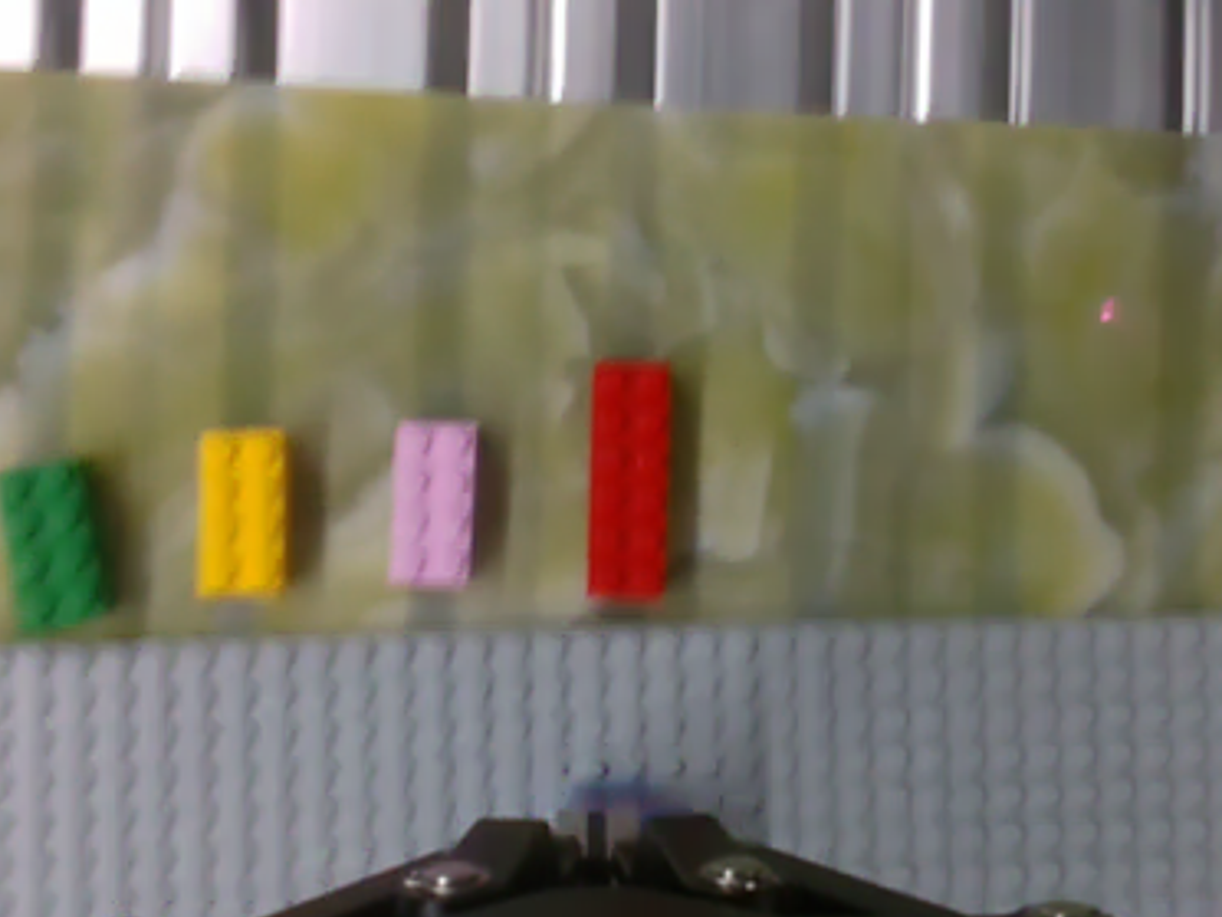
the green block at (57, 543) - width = 2 cm
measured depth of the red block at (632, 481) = 30 cm
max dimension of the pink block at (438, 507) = 3 cm
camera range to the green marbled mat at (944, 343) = 31 cm
